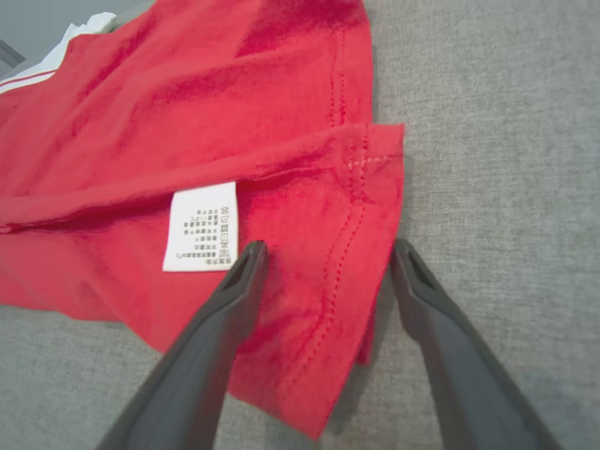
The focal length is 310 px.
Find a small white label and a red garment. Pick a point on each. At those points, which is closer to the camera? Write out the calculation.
Small white label: at (204, 222), depth ≈ 11.6 cm
Red garment: at (207, 97), depth ≈ 15.4 cm
Comparison: 11.6 < 15.4
Closer: small white label
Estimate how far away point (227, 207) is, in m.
0.115
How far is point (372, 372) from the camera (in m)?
0.093
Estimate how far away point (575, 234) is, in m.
0.087
